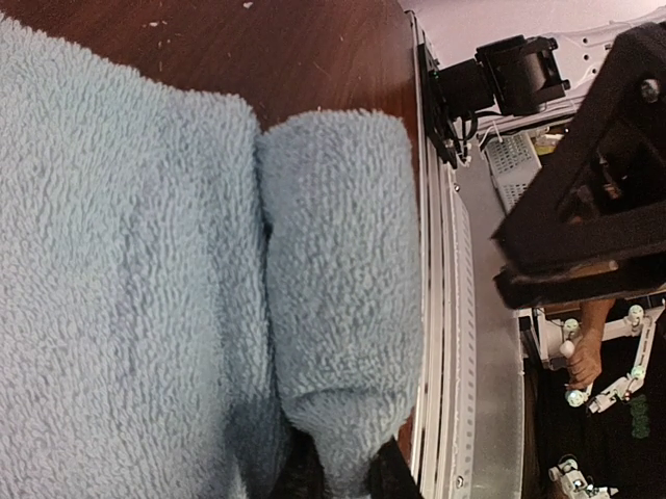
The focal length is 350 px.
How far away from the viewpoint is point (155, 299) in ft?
0.22

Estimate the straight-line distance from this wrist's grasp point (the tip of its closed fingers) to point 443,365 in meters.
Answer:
0.16

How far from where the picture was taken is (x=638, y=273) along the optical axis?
11.2 centimetres

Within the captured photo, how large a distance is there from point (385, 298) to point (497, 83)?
13.77 inches

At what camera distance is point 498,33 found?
488 millimetres

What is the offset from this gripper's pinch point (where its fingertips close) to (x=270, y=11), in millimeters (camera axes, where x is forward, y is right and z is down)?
(51, -38, -178)

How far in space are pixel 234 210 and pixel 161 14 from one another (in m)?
0.08

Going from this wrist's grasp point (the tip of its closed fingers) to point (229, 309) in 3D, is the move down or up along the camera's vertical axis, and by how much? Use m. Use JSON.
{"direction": "up", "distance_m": 0.041}

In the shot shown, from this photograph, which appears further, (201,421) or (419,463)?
(419,463)

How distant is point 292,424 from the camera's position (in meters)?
0.09

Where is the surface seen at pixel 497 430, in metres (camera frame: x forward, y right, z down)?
(0.360, 0.188, 0.206)

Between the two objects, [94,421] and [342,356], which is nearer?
[94,421]

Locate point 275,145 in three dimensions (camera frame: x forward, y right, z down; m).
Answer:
(0.084, -0.017, -0.029)

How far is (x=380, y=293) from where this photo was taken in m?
0.08

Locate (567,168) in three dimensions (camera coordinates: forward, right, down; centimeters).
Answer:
(7.8, 6.0, -2.4)

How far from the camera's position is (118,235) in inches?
2.41

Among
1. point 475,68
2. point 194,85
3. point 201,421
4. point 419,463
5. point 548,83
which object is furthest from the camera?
point 475,68

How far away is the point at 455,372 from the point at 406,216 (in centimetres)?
19.6

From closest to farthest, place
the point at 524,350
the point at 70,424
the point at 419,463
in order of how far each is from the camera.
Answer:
the point at 70,424
the point at 419,463
the point at 524,350

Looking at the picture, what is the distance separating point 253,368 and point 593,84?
0.12 metres

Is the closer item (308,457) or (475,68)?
(308,457)

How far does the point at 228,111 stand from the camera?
8.2 centimetres

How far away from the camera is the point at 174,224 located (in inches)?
2.83

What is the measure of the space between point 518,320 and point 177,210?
70.1cm

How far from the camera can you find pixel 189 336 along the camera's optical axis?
7.3 centimetres

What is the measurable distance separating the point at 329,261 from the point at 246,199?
2.7 centimetres

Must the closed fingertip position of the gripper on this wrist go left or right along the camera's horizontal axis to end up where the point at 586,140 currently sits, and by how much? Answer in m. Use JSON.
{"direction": "right", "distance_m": 0.065}
